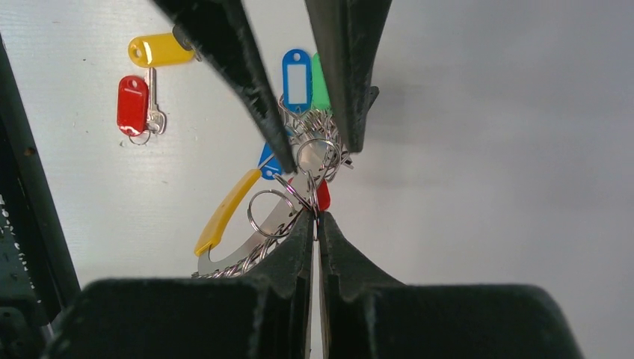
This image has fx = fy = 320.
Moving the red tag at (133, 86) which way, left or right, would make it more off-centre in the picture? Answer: left
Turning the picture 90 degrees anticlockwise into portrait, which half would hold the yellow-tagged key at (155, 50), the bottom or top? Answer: bottom
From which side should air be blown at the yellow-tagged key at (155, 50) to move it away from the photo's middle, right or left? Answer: right
